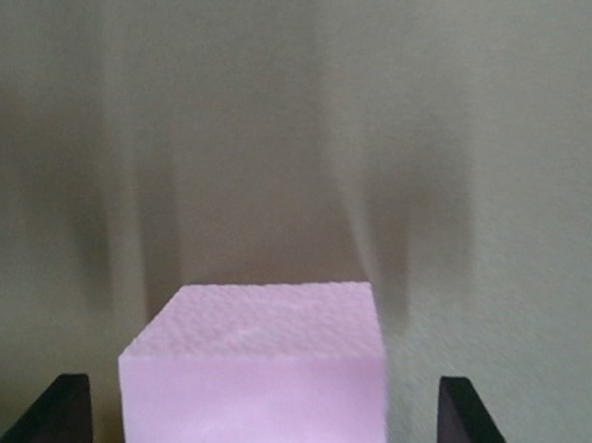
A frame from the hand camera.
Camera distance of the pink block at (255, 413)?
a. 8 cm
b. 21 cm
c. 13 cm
c.
